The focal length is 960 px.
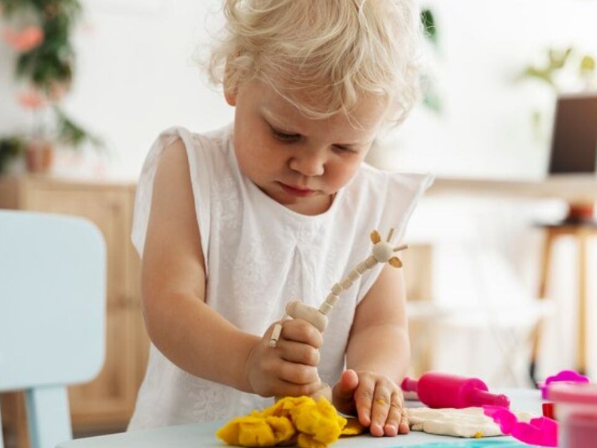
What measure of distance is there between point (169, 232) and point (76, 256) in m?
0.14

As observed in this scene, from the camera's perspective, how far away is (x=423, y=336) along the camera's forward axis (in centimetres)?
372

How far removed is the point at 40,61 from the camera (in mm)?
3436

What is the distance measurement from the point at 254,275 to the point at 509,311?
263 centimetres

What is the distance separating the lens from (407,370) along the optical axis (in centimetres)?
105

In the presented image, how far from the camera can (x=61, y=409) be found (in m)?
1.06

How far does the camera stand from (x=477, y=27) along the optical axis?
4.64 meters

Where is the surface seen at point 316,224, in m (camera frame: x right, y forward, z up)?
(0.02, 1.16, 0.00)

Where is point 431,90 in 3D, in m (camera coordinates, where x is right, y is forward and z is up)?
(0.57, 4.13, 0.57)

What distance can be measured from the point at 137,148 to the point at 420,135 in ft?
4.64

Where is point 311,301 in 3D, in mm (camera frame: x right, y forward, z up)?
(15, 1146, -92)

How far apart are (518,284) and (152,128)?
1615mm

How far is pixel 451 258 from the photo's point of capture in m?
3.97

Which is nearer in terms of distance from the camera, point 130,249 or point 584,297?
point 130,249

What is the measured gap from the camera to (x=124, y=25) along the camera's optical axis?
3.72m

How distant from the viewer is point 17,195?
10.4ft

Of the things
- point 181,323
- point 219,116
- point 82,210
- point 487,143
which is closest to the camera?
point 181,323

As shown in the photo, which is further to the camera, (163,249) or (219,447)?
(163,249)

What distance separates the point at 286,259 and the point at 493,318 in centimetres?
256

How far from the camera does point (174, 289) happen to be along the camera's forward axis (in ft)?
3.17

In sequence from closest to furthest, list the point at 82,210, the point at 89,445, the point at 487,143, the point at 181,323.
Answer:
1. the point at 89,445
2. the point at 181,323
3. the point at 82,210
4. the point at 487,143

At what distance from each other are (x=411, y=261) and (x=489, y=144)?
1.05 metres

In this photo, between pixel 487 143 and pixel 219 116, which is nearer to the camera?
pixel 219 116
